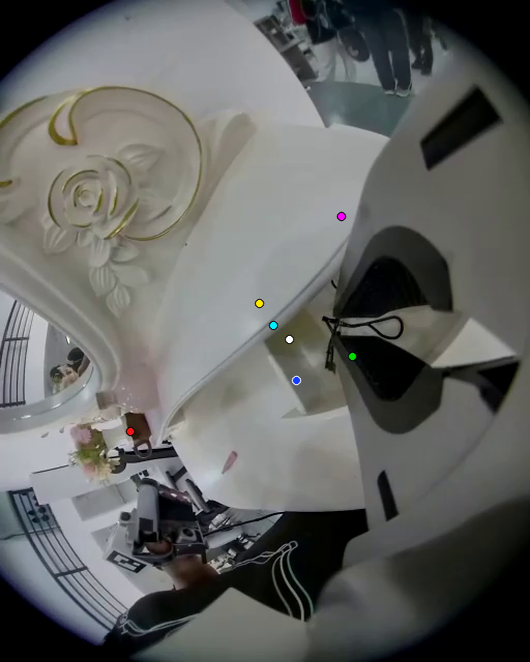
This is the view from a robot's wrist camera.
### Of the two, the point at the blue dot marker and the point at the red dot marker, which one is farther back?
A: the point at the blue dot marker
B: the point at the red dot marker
B

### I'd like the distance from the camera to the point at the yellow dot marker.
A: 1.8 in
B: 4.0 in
B

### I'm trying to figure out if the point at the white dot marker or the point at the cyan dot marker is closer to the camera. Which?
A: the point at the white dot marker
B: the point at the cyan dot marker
B

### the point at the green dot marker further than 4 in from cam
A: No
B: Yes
A

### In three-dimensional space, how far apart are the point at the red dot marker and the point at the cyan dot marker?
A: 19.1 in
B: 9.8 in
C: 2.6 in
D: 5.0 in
A

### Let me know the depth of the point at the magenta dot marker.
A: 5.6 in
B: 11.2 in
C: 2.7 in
C

